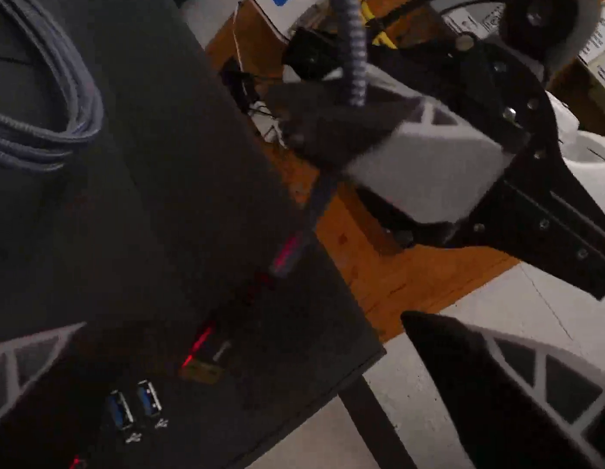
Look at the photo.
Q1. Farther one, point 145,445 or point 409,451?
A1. Point 409,451

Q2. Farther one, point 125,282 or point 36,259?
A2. Point 125,282

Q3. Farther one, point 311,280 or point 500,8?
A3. Point 500,8

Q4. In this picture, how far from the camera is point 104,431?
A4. 13.9 cm

